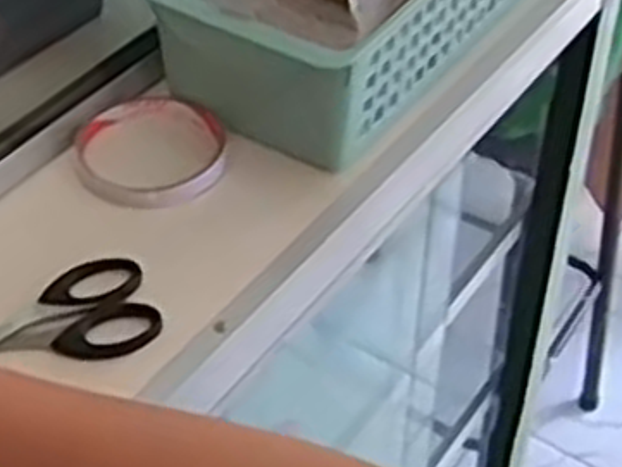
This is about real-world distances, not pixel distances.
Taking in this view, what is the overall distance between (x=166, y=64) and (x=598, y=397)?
1.360 m

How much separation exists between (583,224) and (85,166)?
1.343 m

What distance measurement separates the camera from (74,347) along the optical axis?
21.65 inches

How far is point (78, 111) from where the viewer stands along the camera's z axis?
0.657 meters

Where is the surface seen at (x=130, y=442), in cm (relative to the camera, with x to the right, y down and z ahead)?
(-6.5, 7.5, 43.8)

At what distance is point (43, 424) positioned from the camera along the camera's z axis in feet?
1.410

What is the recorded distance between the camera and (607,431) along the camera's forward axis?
1.837 m

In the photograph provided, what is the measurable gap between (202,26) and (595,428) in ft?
4.529

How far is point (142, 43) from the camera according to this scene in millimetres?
665

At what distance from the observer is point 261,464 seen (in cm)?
44.5

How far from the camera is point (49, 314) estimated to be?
0.560 metres

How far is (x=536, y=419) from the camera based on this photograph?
1.809 metres

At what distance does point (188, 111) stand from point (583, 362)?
1257 mm

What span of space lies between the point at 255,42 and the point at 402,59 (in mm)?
96

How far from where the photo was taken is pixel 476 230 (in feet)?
5.639

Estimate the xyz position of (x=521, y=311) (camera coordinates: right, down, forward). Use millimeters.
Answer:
(190, 69, 1096)

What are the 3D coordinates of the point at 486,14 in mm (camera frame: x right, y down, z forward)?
(108, -135, 735)

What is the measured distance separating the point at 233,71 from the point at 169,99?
0.071 m

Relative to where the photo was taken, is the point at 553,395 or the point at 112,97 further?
the point at 553,395
